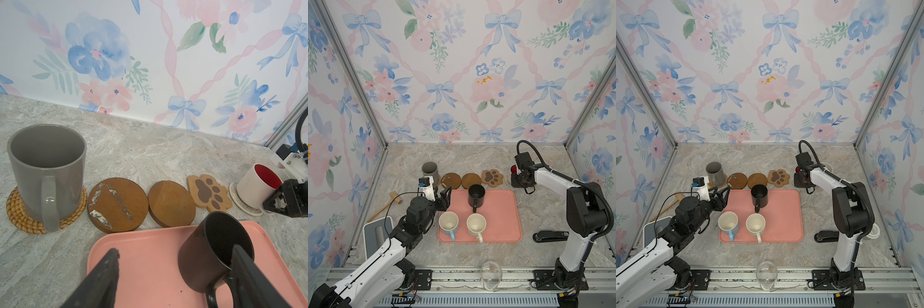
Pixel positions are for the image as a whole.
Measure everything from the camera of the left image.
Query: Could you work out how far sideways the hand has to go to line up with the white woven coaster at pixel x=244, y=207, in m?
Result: 0.191 meters to the right.
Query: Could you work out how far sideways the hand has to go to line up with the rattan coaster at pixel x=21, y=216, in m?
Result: 0.219 meters to the left.
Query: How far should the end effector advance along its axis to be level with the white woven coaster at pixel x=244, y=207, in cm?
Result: Approx. 28.3 centimeters.
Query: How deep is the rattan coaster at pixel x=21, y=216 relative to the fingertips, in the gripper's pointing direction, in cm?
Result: Approx. 13.2 centimeters.
